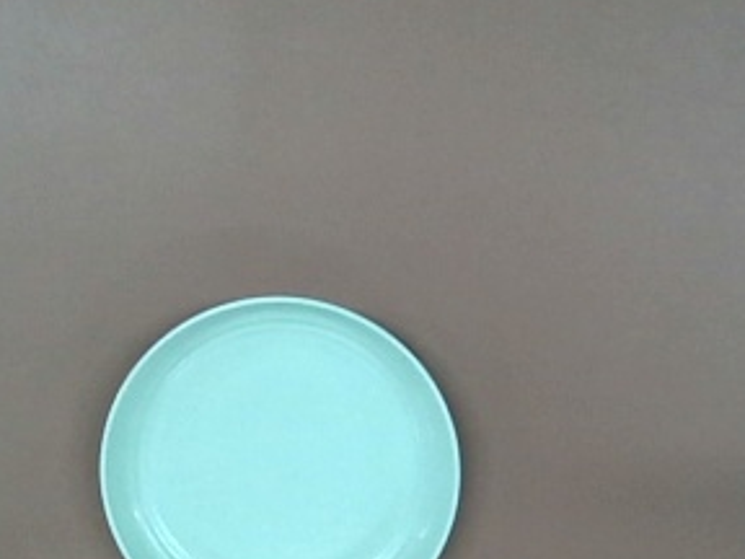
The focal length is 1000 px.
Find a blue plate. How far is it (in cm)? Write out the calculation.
Location: (280, 469)
Edge pixels: (102, 472), (459, 472)
Apparent size = 459 - 102 = 357 px
Physical size ≈ 19.8 cm
Depth = focal length × physical size / apparent size = 1000 × 19.8 / 357 = 55.5 cm
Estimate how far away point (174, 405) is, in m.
0.566
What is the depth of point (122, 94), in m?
0.545
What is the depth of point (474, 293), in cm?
56.1
